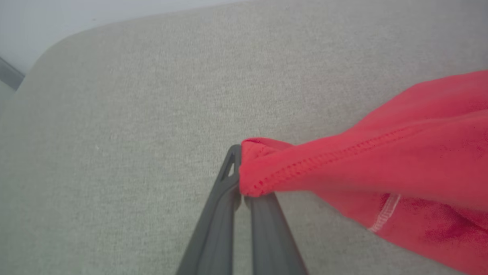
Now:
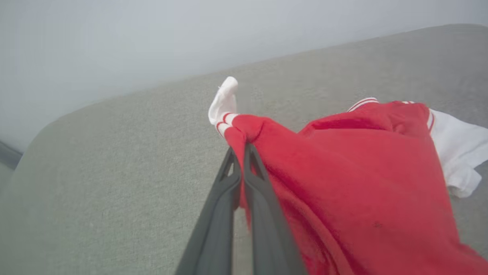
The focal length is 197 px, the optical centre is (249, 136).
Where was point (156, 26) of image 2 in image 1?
out of view
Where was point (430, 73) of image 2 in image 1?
out of view
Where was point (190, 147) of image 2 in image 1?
[216, 76]
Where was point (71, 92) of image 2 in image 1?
[82, 13]
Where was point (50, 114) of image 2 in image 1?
[60, 38]
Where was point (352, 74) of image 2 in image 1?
[420, 17]
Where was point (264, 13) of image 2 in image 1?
out of view
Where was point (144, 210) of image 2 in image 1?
[159, 139]
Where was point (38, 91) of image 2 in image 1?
[46, 9]
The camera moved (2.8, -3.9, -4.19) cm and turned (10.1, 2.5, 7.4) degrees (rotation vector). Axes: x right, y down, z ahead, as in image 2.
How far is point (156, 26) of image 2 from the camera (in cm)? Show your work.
Match in image 1: out of view, so can't triangulate
Depth by eye ≈ 44.9 cm
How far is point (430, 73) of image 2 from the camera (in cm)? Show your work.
Match in image 1: out of view, so can't triangulate
Depth by eye ≈ 32.4 cm
